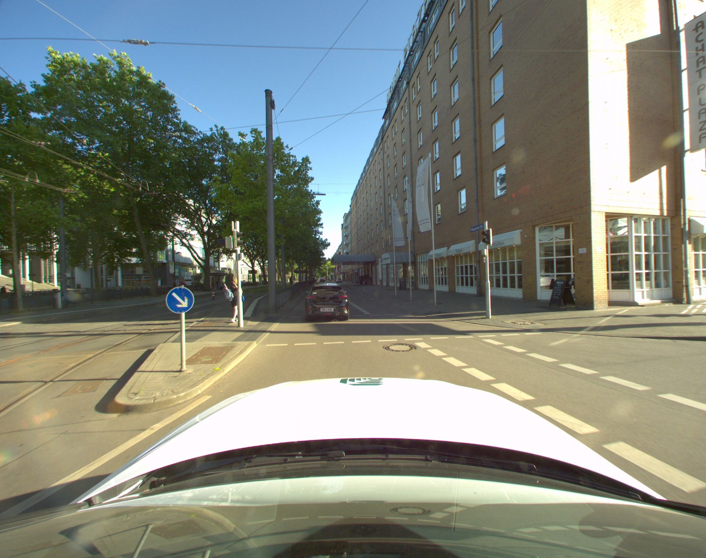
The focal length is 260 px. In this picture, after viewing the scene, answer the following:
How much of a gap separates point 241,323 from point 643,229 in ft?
55.3

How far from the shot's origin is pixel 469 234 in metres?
18.5

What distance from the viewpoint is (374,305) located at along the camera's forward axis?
15.7 metres

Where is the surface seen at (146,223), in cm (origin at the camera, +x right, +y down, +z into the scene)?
(-2489, -627, 3110)

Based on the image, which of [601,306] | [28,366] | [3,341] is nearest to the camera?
[28,366]

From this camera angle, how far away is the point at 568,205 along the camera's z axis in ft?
37.2

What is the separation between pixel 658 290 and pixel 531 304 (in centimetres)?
531

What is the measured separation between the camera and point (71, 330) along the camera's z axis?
8.92 metres

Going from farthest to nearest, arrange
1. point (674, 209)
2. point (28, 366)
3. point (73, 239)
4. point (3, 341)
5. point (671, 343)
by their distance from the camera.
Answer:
point (73, 239)
point (674, 209)
point (3, 341)
point (671, 343)
point (28, 366)

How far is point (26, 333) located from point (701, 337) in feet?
63.3

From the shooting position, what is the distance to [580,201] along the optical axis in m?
10.8

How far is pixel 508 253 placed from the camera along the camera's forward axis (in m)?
15.2

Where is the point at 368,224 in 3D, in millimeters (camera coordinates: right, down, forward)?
(2266, -10760, 54523)

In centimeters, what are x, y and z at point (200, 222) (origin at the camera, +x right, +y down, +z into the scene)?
(-1743, -605, 2929)

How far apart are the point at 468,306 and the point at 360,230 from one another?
52.6 meters

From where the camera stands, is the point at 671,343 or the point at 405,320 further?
the point at 405,320

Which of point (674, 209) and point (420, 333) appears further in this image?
point (674, 209)

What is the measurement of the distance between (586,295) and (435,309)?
5.90 meters

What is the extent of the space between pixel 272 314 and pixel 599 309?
13321 mm

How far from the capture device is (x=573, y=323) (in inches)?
328

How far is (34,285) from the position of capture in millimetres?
58635

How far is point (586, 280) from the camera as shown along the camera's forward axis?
10.7 meters

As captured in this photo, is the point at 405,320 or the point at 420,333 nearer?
the point at 420,333
